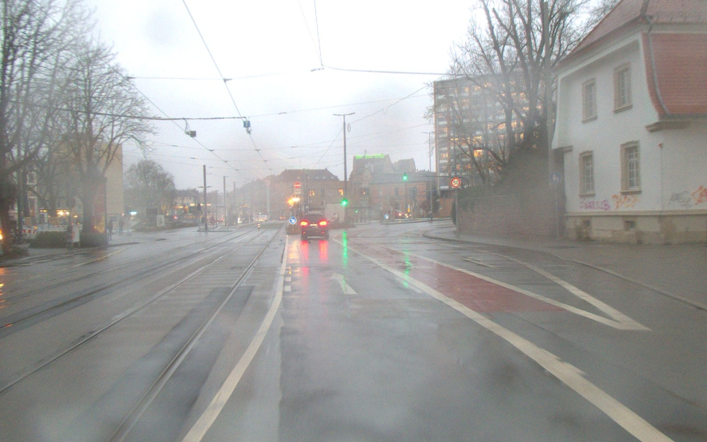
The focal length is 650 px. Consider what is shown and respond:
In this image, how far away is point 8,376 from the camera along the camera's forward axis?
257 inches

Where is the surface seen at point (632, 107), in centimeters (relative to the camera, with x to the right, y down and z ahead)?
(1111, -431, 2576)

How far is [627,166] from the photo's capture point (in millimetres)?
26545

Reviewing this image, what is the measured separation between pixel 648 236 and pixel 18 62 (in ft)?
83.6

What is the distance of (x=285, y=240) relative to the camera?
55.0 meters

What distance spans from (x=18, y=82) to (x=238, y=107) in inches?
370

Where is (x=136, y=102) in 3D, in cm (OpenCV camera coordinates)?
(-1375, -715, 4135)

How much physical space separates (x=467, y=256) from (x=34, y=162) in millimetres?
24845

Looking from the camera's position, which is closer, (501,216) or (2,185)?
(2,185)

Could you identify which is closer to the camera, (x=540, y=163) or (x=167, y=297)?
(x=167, y=297)

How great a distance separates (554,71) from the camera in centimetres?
3158

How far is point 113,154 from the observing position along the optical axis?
43.2m

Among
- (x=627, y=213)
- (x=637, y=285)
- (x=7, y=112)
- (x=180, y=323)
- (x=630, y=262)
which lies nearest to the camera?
(x=180, y=323)

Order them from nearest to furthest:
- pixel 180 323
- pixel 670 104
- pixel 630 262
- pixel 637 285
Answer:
1. pixel 180 323
2. pixel 637 285
3. pixel 630 262
4. pixel 670 104

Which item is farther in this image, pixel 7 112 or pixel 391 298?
pixel 7 112

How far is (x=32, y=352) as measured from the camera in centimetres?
764

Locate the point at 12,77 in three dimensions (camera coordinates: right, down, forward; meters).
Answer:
(-13.79, -5.54, 26.43)

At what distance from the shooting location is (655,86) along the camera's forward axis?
2377cm

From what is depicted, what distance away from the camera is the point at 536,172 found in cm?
3804

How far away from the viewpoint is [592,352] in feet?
24.3

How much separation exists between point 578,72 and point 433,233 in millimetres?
14308

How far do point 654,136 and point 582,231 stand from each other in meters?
6.73

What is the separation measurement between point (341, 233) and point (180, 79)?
1053 inches
